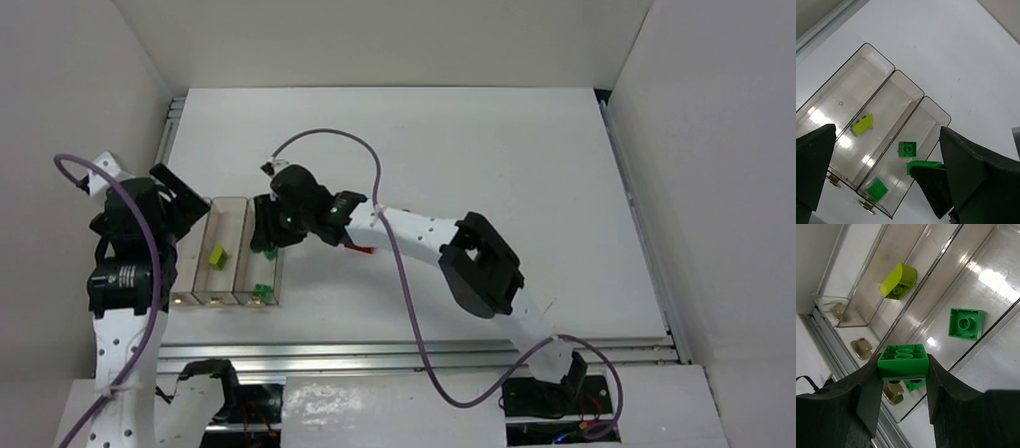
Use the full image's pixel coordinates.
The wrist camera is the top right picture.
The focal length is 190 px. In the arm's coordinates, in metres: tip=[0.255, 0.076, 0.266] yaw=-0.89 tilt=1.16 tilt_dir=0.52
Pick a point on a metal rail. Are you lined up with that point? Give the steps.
Metal rail: pixel (801, 53)
Where the gripper would land if lowered vertically: (847, 145)
Offset right in the image ≈ -0.105 m
Offset up in the image ≈ 0.183 m
Image right, in the arm's axes = (cos(yaw), sin(yaw)) = (cos(-0.89), sin(-0.89)) = (0.629, -0.777)
Image up, in the arm's axes = (-sin(yaw), cos(yaw)) = (0.777, 0.629)
Move = offset right * image right + offset up * image up = -0.105 * (0.629, -0.777) + 0.183 * (0.777, 0.629) = (0.076, 0.197) m
Target = tip + move = (0.255, 0.076) + (0.076, 0.197) = (0.331, 0.273) m
Length of the move = sqrt(0.076^2 + 0.197^2) = 0.211 m
Lined up (within 0.02 m)? 0.211 >= 0.02, so no
